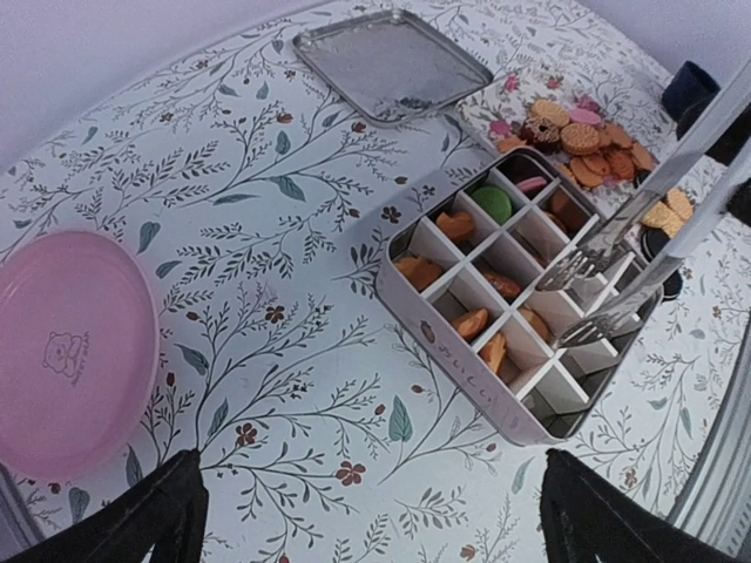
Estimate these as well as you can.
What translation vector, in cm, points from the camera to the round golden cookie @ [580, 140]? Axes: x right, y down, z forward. (22.8, -14.8, 38.0)
